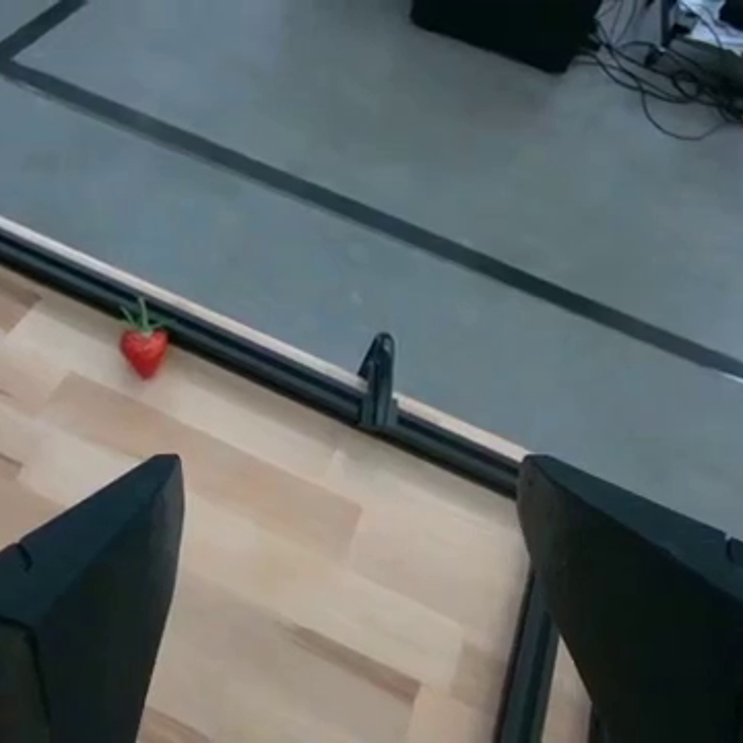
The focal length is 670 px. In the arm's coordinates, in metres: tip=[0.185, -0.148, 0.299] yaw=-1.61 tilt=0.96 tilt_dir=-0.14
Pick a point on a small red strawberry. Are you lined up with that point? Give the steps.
Small red strawberry: at (147, 333)
Spot straight below the gripper: (250, 721)
Offset right in the image ~ -0.084 m
Offset up in the image ~ 0.236 m
Image right, in the arm's axes = (cos(yaw), sin(yaw)) = (cos(-1.61), sin(-1.61)) = (-0.039, -0.999)
Image up, in the arm's axes = (-sin(yaw), cos(yaw)) = (0.999, -0.039)
Move = offset right * image right + offset up * image up = -0.084 * (-0.039, -0.999) + 0.236 * (0.999, -0.039) = (0.239, 0.075) m
Target = tip + move = (0.185, -0.148) + (0.239, 0.075) = (0.424, -0.073) m
Length of the move = sqrt(0.239**2 + 0.075**2) = 0.250 m
Lined up (within 0.02 m)? 0.250 >= 0.02, so no
